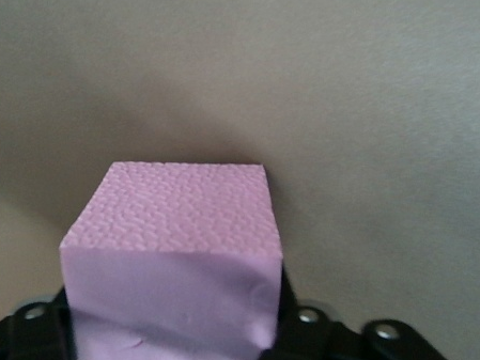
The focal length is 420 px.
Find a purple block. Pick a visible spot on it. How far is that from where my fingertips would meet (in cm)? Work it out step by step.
Where the fingertips would meet: at (183, 288), depth ≈ 16.4 cm
Purple block: at (171, 254), depth ≈ 11.3 cm
Forward = object depth - fingertip depth = 11.3 - 16.4 = -5.1 cm
Right of the fingertips ≈ 0.0 cm
Down from the fingertips ≈ -2.9 cm
Straight-line distance = √(forward² + right² + down²) = √((-5.1)² + 0.0² + (-2.9)²) = 5.9 cm
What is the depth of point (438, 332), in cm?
17.6
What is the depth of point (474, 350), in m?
0.176
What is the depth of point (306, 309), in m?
0.117
